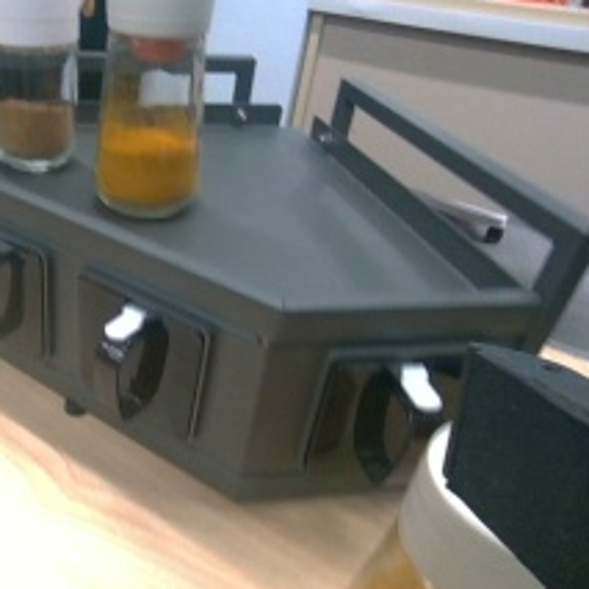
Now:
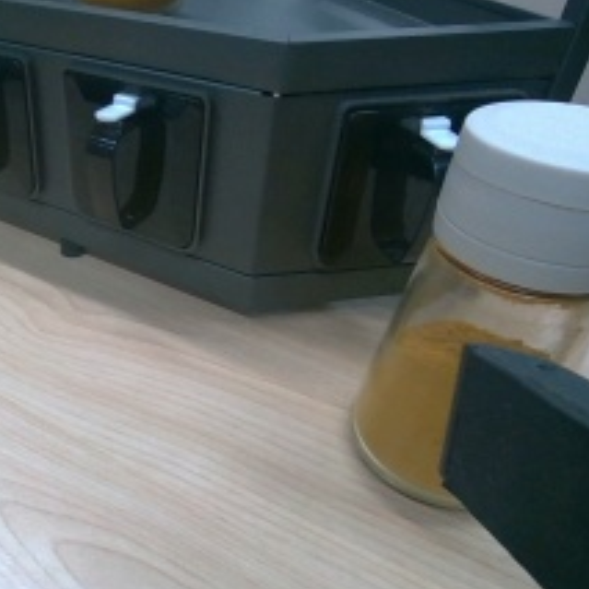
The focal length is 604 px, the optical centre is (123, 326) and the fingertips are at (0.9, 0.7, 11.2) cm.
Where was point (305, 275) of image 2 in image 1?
[291, 478]
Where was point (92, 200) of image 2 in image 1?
[96, 389]
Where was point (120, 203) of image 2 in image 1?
[122, 393]
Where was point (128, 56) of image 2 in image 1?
[139, 277]
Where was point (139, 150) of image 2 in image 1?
[143, 350]
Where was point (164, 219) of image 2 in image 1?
[162, 412]
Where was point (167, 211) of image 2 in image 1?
[165, 404]
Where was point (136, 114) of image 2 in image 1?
[143, 330]
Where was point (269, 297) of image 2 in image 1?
[256, 491]
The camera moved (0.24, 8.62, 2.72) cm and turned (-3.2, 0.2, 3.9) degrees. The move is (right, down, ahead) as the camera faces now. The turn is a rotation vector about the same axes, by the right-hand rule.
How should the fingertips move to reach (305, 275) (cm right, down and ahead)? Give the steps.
Match in image 1: (291, 478)
Lens distortion: small
With the camera's turn undone = (291, 478) rotated by (3.2, -0.2, -3.9) degrees = (295, 431)
Parallax in y = 431 - 275 = 156 px
Pixels from centre = 431 - 326 = 105 px
Depth = (focal length * move down - pixels from centre * move ahead) / parallax = (604 * 8.62 - 105 * 2.72) / 156 = (5206.48 - 285.6) / 156 = 4920.88 / 156 = 31.5 cm
Right of the camera = (x - centre x) * depth / focal length = (305 - 123) * 31.5 / 604 = 9.5 cm
Down from the camera = (y - centre y) * depth / focal length = (275 - 326) * 31.5 / 604 = -2.7 cm
From the fingertips = (right, down, depth) - fingertips = (9.5, -2.7, 31.5) - (0.9, 0.7, 11.2) = (8.6, -3.4, 20.3) cm
Between the fingers? no
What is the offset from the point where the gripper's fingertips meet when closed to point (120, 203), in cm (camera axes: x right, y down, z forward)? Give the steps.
Match in image 1: (122, 393)
Lens distortion: small
With the camera's turn undone = (122, 393) rotated by (3.2, -0.2, -3.9) degrees = (123, 359)
Parallax in y = 359 - 203 = 156 px
Pixels from centre = 359 - 326 = 33 px
Depth = (focal length * move down - pixels from centre * move ahead) / parallax = (604 * 8.62 - 33 * 2.72) / 156 = (5206.48 - 89.76) / 156 = 5116.72 / 156 = 32.8 cm
Right of the camera = (x - centre x) * depth / focal length = (120 - 123) * 32.8 / 604 = -0.2 cm
Down from the camera = (y - centre y) * depth / focal length = (203 - 326) * 32.8 / 604 = -6.7 cm
From the fingertips = (right, down, depth) - fingertips = (-0.2, -6.7, 32.8) - (0.9, 0.7, 11.2) = (-1.1, -7.4, 21.6) cm
Between the fingers? no
